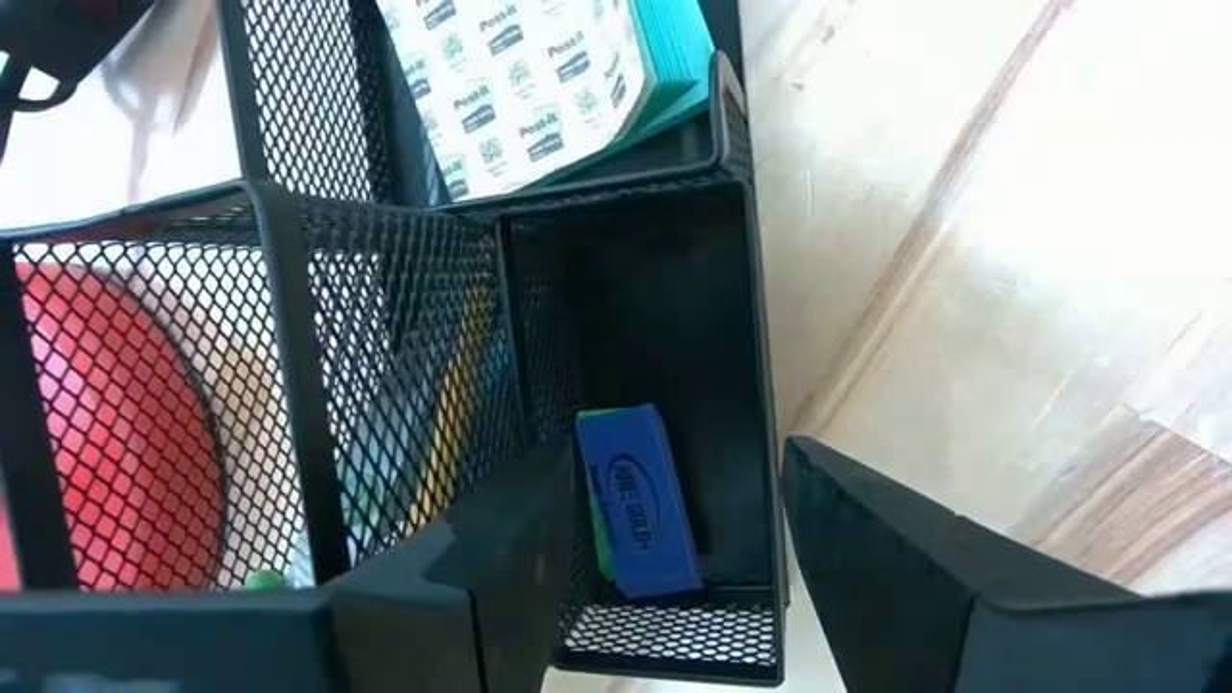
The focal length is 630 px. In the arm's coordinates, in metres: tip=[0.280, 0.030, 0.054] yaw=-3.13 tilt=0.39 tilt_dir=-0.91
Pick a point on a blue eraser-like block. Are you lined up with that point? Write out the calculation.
Blue eraser-like block: at (640, 503)
Spot straight below the gripper: (711, 418)
Error right in the picture ~ -0.016 m
Error up in the picture ~ -0.021 m
Picture right, in the arm's axes = (cos(yaw), sin(yaw)) = (cos(-3.13), sin(-3.13)) = (-1.000, -0.012)
Picture up, in the arm's axes = (-sin(yaw), cos(yaw)) = (0.012, -1.000)
Move = error right * picture right + error up * picture up = -0.016 * (-1.000, -0.012) + (-0.021) * (0.012, -1.000) = (0.016, 0.021) m
New position = tip + move = (0.280, 0.030) + (0.016, 0.021) = (0.296, 0.051) m
Distance to move = sqrt(0.016**2 + 0.021**2) = 0.026 m
Lined up (within 0.02 m)? 0.026 >= 0.02, so no
